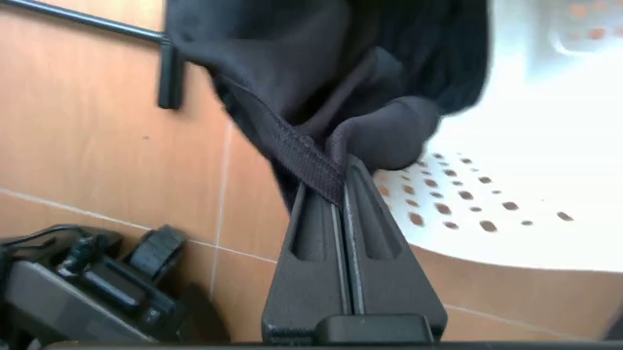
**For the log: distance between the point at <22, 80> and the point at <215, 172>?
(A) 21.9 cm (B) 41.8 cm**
(B)

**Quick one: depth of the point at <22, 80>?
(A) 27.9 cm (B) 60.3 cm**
(B)

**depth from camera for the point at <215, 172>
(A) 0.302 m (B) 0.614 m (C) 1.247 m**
(B)

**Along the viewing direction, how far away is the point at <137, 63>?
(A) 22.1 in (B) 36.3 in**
(A)

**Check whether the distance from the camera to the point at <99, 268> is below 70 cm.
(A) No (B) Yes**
(B)

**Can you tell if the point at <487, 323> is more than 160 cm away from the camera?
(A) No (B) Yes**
(A)

